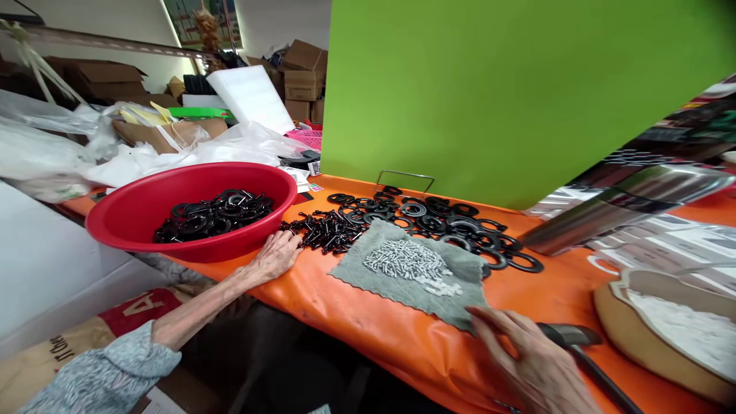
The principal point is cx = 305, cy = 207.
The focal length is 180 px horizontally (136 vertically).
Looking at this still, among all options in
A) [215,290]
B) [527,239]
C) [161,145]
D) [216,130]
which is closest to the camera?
[215,290]

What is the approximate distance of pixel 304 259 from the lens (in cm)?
35.8

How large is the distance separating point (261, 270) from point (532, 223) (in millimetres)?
686

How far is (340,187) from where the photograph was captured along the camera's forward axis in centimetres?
59.3

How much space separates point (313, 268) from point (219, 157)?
21.12 inches

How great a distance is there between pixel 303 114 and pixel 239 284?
6.658 feet

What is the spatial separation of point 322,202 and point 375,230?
17.9cm

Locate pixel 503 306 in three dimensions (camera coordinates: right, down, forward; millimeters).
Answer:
(309, 206, 281)

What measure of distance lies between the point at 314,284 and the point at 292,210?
24.5cm

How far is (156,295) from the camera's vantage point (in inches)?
21.96

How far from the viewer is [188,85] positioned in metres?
0.732

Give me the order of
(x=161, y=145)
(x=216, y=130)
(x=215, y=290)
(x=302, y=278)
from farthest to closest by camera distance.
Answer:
(x=216, y=130), (x=161, y=145), (x=302, y=278), (x=215, y=290)

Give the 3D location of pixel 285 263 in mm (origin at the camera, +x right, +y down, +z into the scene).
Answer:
(-36, 126, 300)

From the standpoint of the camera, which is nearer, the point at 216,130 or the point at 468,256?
the point at 468,256

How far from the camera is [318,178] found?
0.649m

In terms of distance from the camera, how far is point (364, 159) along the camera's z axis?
57.4 cm

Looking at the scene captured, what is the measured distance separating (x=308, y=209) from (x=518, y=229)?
1.723 ft

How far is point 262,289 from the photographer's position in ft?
1.022

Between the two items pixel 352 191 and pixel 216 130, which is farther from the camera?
pixel 216 130

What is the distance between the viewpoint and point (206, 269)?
0.360m

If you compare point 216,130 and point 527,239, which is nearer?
point 527,239

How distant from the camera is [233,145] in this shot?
0.613m

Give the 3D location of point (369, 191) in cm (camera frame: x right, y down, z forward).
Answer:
(19.9, -6.4, 56.5)
